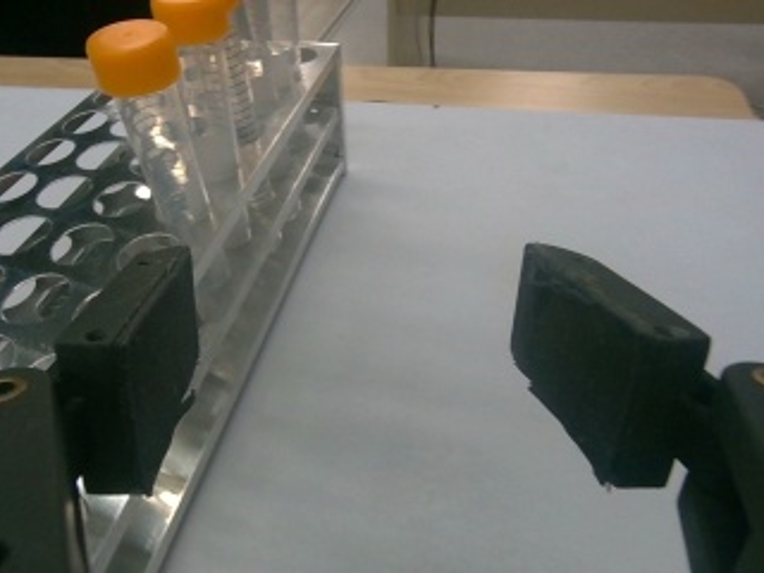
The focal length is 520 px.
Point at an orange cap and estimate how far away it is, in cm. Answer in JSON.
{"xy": [132, 46], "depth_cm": 12.0}
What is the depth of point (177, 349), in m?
0.089
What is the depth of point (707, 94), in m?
0.361
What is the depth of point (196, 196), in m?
0.166
